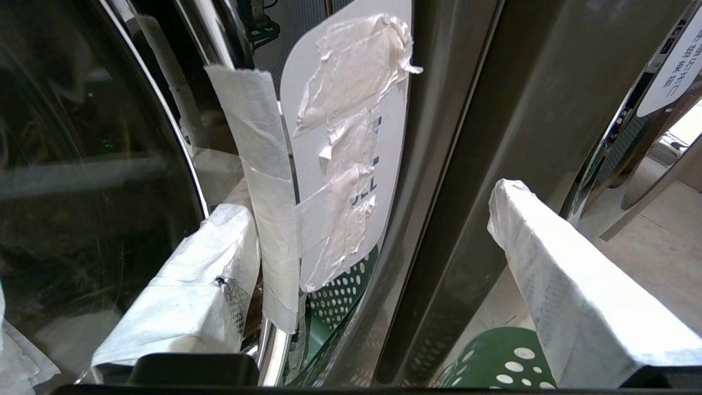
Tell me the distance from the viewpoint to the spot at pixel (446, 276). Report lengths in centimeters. That's 30.0 cm.
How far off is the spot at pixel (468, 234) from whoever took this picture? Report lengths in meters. Somewhere near 0.266 m.
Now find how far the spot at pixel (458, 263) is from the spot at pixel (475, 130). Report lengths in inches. About 4.5 in.
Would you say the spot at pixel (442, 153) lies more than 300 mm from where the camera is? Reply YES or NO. NO.
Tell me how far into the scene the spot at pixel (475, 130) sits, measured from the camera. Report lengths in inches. Close to 8.7 in.
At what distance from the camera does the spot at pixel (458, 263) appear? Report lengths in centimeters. I'd estimate 28.6 cm.
